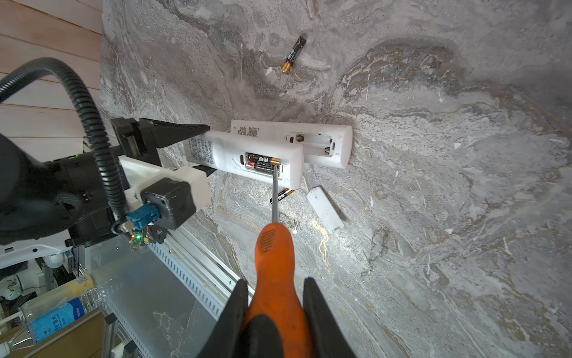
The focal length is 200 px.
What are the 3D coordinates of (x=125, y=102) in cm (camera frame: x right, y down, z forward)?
(-34.7, -16.2, 47.3)

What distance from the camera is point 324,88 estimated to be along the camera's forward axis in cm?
25.6

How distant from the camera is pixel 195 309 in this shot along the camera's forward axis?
45.6cm

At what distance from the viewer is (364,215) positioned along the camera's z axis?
256mm

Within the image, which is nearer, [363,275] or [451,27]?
[451,27]

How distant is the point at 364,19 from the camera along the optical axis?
0.737 feet

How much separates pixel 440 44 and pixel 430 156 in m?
0.104

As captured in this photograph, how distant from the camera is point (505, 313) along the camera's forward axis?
20.5 cm

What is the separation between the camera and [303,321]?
6.7cm

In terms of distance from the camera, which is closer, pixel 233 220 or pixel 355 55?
pixel 355 55

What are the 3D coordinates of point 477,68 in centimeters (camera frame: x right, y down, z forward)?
(19.4, -9.5, 18.8)

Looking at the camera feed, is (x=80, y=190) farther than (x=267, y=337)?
Yes

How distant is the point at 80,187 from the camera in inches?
7.25

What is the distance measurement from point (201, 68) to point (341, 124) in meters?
0.258

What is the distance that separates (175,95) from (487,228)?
1.604 ft

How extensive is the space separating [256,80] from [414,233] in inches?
11.13

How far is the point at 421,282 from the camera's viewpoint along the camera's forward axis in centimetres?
23.7
